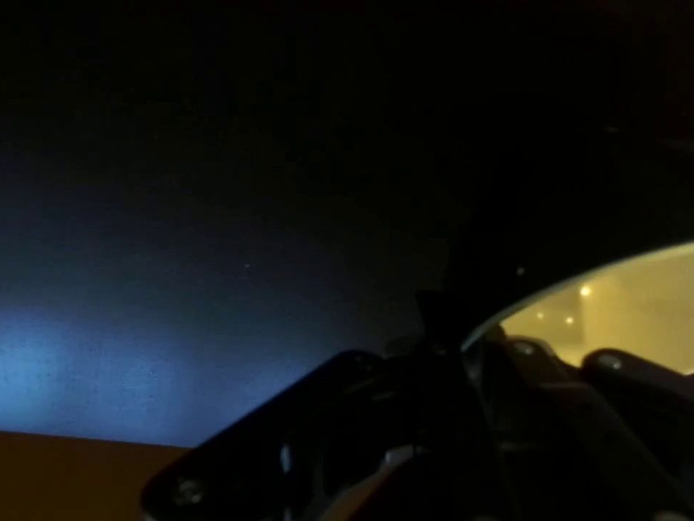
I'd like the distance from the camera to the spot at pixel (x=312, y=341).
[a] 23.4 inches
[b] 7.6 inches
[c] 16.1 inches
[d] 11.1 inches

[d] 11.1 inches

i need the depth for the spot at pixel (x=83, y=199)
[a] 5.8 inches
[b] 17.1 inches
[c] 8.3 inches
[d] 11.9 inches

[c] 8.3 inches

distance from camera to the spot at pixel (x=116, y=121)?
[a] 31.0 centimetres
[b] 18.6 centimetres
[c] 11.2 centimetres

[b] 18.6 centimetres

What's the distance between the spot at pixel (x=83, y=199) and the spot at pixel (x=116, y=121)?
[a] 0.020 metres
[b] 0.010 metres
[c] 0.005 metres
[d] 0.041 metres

[d] 0.041 metres

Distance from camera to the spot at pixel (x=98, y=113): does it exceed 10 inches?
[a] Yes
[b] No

[b] No

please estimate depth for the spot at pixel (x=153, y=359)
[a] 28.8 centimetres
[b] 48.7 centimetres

[a] 28.8 centimetres

